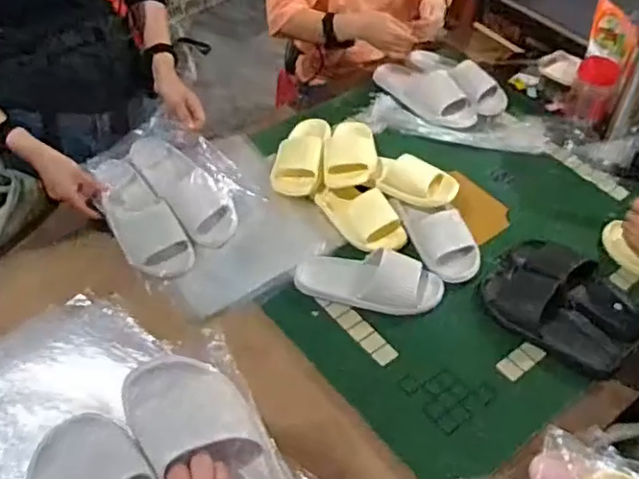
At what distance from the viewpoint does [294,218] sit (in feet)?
4.00

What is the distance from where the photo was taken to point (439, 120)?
145.5 cm

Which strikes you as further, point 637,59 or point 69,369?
point 637,59

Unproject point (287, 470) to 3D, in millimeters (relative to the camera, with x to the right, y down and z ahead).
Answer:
(-33, 244, 629)

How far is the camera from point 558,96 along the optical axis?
157.1 cm

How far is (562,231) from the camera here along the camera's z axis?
1.25m

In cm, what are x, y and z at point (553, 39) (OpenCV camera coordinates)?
(62.6, -52.8, 166.0)

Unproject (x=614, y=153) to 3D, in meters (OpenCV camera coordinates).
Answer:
(0.670, -0.194, 1.385)

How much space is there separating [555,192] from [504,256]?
25.6 cm

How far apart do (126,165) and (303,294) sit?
435mm

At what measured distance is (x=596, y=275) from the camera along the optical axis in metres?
1.10

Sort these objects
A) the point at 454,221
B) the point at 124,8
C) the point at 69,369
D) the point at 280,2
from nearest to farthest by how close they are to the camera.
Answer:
the point at 69,369, the point at 454,221, the point at 124,8, the point at 280,2

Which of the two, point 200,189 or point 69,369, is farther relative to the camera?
point 200,189

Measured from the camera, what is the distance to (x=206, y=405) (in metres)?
0.62

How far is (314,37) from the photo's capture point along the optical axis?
5.014ft

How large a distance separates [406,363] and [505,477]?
24.3 cm

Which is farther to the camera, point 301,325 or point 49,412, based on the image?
point 301,325

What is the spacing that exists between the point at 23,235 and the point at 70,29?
15.65 inches

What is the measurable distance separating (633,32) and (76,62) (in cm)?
115.0

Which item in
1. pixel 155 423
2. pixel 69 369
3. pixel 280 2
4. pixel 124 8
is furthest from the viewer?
pixel 280 2

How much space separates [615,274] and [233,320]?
73.8cm

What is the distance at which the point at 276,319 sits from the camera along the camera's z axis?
1088 millimetres

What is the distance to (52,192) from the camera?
115.0cm
